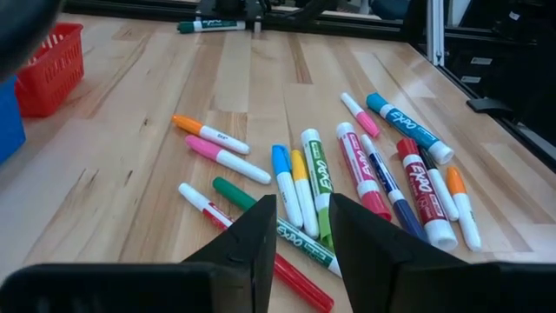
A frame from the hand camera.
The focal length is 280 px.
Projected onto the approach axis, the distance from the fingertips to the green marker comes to 117 mm.
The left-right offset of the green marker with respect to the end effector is 20 mm to the right.
